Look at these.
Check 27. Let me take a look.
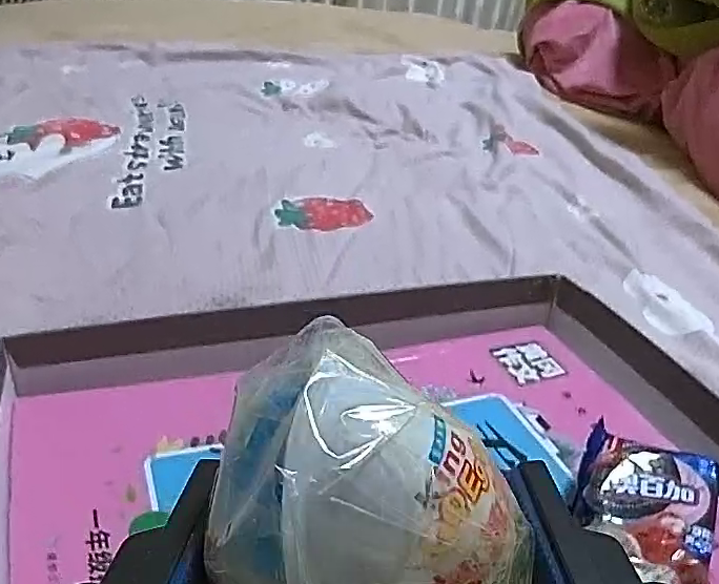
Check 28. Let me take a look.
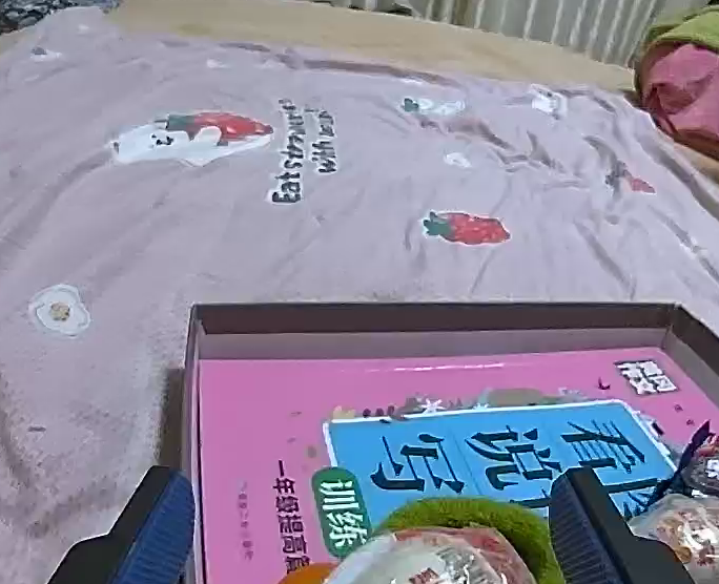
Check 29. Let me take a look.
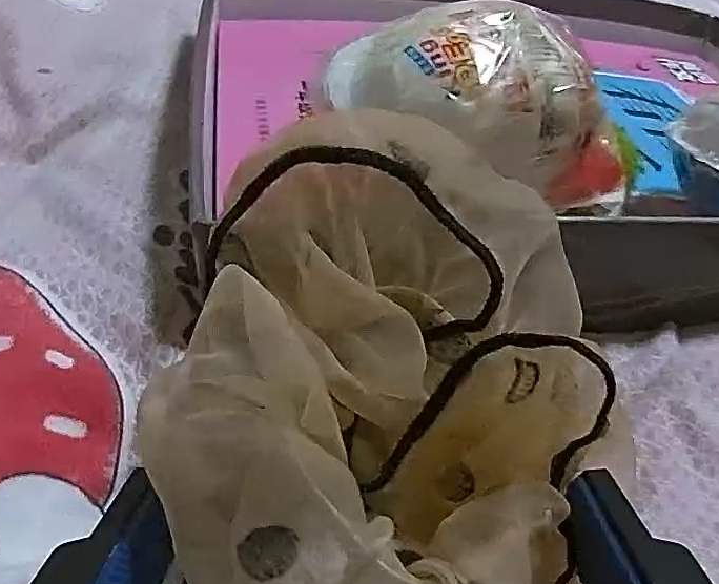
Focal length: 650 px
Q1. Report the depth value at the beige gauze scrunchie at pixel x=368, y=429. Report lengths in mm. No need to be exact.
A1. Roughly 101mm

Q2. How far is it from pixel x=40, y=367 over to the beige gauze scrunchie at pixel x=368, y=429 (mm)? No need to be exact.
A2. Roughly 73mm

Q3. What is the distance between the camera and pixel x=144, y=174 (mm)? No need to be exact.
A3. Roughly 197mm

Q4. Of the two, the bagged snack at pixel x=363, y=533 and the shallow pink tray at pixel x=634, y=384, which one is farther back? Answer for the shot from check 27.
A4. The shallow pink tray

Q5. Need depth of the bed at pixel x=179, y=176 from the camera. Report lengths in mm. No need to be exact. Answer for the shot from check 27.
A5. Roughly 491mm

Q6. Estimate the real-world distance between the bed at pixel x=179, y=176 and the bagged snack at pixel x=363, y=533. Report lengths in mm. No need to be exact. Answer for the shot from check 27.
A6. Roughly 459mm

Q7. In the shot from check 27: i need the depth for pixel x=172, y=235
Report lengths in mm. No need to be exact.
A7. Roughly 418mm

